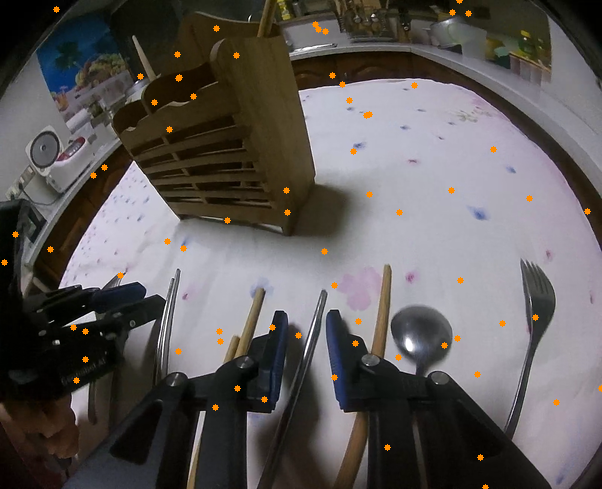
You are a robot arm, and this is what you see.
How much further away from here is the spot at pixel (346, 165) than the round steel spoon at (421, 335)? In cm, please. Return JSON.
{"answer_cm": 9.7}
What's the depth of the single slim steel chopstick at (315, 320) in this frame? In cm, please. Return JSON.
{"answer_cm": 12.7}
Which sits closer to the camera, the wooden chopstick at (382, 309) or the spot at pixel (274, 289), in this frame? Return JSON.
{"answer": "wooden chopstick at (382, 309)"}
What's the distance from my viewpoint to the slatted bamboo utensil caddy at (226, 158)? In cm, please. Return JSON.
{"answer_cm": 12.5}
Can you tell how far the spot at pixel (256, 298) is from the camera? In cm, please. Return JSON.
{"answer_cm": 14.4}
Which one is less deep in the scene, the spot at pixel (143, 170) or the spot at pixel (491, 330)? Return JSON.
{"answer": "spot at pixel (491, 330)"}
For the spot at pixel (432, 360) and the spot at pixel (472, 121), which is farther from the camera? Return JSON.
{"answer": "spot at pixel (472, 121)"}
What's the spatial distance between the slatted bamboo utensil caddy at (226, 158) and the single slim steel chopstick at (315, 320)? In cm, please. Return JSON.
{"answer_cm": 10.9}
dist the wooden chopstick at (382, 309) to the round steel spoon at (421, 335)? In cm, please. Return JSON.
{"answer_cm": 2.7}
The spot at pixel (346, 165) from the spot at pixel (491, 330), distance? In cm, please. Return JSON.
{"answer_cm": 18.0}
